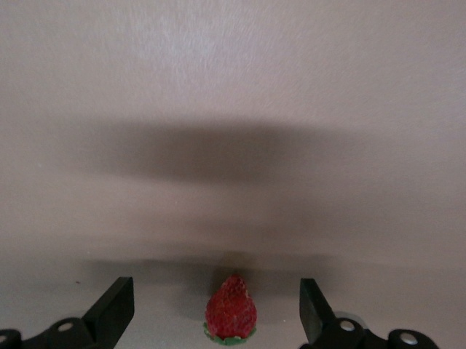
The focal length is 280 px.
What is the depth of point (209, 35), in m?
0.134
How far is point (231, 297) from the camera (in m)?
0.154
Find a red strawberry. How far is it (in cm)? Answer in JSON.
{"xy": [230, 312], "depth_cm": 14.9}
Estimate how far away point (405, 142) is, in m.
0.154
